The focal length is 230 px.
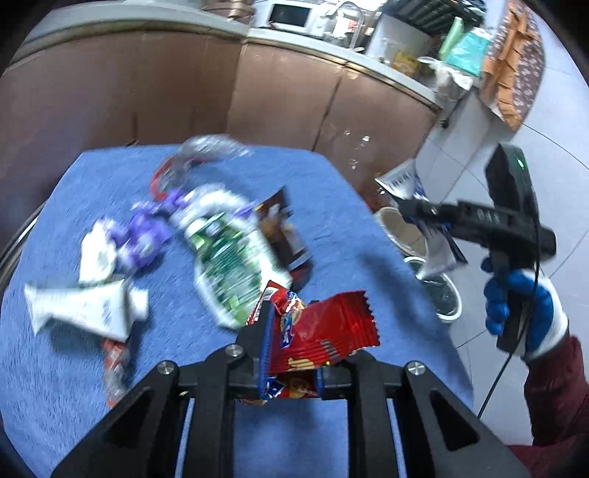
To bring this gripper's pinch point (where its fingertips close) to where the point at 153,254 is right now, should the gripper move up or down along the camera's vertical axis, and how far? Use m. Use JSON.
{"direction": "up", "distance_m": 0.028}

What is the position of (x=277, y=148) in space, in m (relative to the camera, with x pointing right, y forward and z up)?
(-0.032, 0.470, 0.221)

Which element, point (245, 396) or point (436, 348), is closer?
point (245, 396)

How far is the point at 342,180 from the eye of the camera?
1.501 ft

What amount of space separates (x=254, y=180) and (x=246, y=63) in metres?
0.810

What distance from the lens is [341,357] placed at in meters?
0.071

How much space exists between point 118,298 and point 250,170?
0.314 m

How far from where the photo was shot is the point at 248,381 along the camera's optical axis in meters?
0.063

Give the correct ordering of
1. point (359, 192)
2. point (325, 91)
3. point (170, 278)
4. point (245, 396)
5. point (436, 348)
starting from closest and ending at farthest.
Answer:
point (245, 396), point (170, 278), point (436, 348), point (325, 91), point (359, 192)

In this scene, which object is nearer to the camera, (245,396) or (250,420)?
(245,396)

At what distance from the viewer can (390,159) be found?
3.046 ft

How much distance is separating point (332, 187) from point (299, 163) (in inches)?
3.60

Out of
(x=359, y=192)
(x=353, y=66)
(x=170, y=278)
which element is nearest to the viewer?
(x=170, y=278)

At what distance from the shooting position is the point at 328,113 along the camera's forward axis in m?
0.853

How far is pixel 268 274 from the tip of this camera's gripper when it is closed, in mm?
80

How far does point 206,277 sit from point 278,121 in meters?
0.944

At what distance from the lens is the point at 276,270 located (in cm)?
21.1

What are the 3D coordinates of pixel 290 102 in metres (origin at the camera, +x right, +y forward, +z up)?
(-0.003, 0.849, 0.645)

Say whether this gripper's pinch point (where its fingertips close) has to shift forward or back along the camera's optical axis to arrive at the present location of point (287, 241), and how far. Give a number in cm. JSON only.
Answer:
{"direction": "forward", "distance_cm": 7.5}

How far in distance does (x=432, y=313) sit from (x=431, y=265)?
11.5cm

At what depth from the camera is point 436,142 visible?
28.26 inches

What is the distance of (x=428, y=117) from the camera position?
735mm

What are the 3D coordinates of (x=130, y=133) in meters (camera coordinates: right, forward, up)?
(-0.420, 0.421, 0.299)

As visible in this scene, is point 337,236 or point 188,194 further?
point 337,236

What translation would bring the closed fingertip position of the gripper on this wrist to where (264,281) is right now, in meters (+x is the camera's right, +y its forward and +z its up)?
(-0.024, 0.073, 0.004)

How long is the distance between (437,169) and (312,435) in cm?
94.9

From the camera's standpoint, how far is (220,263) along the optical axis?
0.213m
